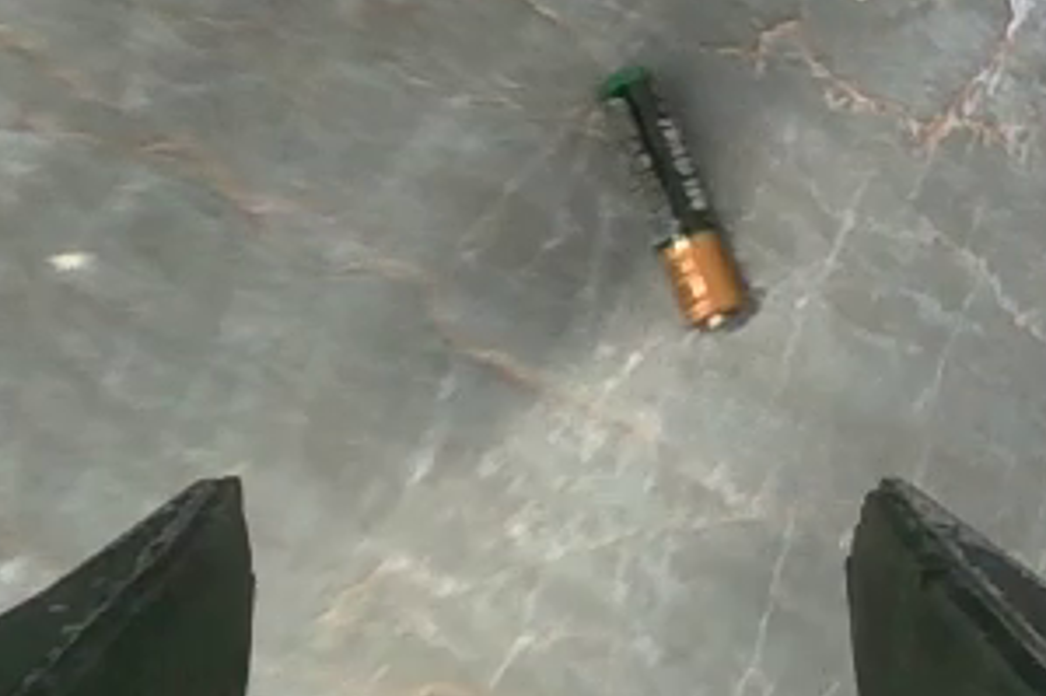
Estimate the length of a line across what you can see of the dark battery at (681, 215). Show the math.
Actual span ≈ 4.4 cm
Opposite edges: (626, 68), (723, 327)
Span in pixels = √((723 - 626)² + (327 - 68)²) = 277 px
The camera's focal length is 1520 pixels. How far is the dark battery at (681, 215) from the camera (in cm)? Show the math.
Distance = focal length · actual span / span in pixels = 1520 · 4.4 / 277 = 24.1 cm
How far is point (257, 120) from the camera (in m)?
0.27
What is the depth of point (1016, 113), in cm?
23.0
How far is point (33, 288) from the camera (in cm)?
28.5
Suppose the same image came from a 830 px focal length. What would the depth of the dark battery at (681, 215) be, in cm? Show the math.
Distance = focal length · actual span / span in pixels = 830 · 4.4 / 277 = 13.2 cm
